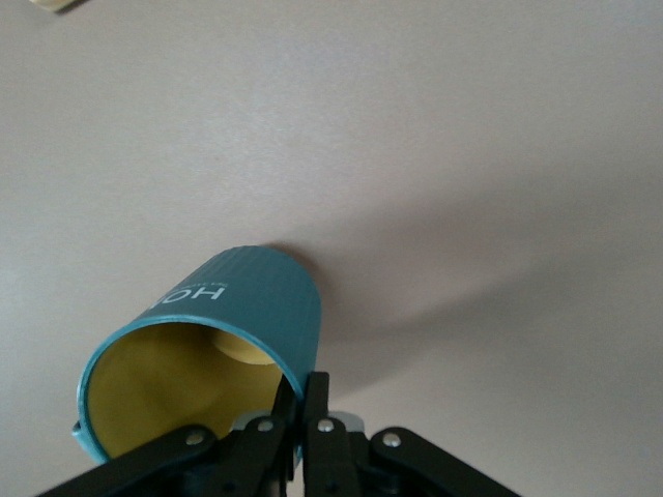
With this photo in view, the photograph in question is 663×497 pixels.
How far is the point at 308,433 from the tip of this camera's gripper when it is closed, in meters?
0.051

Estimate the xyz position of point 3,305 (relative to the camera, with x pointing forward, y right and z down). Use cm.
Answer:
(27.0, -22.5, 3.8)

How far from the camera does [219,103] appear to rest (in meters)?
0.234

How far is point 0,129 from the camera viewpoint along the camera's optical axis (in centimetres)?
24.9

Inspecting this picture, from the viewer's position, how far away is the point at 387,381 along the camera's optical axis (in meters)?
0.254

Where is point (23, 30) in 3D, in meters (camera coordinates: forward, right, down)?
(0.237, -0.185, -0.131)

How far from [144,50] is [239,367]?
0.193 meters

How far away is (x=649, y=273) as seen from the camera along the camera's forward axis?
227mm

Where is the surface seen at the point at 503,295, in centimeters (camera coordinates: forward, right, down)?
(23.7, 10.1, 2.7)

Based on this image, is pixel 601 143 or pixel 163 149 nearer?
pixel 601 143

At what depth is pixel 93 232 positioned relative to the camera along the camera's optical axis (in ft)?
0.836

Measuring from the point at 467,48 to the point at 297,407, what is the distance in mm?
200

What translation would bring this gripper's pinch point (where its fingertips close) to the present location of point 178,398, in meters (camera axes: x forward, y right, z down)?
(0.024, -0.063, 0.010)

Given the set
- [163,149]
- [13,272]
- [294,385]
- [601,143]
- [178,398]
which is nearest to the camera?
[294,385]

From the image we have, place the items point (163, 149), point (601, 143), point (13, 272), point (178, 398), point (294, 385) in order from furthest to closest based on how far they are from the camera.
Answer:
1. point (13, 272)
2. point (163, 149)
3. point (601, 143)
4. point (178, 398)
5. point (294, 385)

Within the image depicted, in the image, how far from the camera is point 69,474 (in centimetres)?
28.9

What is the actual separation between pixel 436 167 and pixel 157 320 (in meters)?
0.167

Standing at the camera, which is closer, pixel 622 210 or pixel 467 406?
pixel 622 210

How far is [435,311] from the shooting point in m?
0.243

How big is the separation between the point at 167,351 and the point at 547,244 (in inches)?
8.42

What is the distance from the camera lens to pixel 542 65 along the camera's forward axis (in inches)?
8.42

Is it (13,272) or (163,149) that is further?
(13,272)

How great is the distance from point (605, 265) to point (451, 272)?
0.286 feet

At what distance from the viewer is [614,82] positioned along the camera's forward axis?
0.695ft

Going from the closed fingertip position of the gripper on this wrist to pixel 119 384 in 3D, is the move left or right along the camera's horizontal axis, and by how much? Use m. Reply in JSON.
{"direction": "left", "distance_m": 0.075}

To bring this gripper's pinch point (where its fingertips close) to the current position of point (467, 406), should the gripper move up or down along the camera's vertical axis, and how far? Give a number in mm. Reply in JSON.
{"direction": "down", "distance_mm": 39}

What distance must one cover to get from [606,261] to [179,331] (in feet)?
0.789
